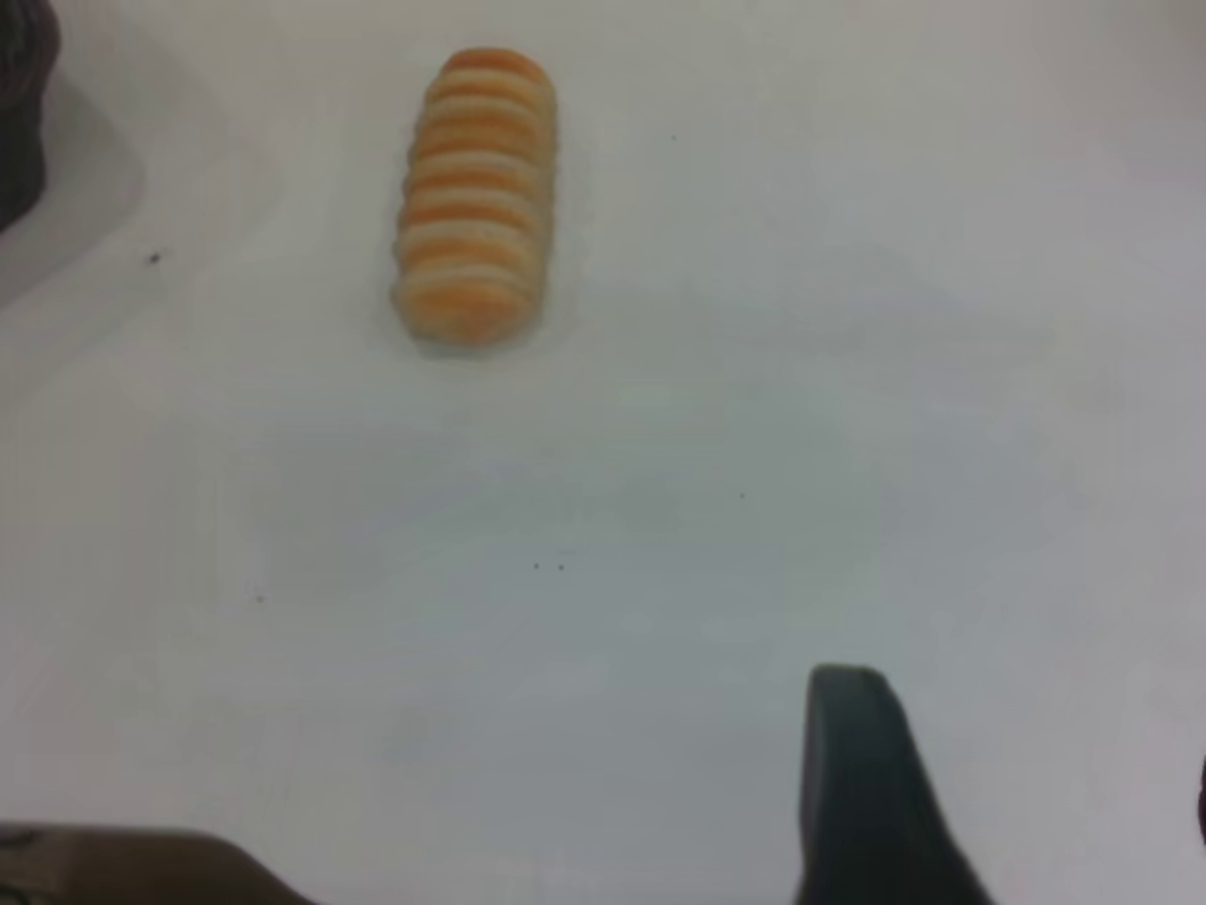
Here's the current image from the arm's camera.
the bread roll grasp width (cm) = 6
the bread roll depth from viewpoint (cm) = 47
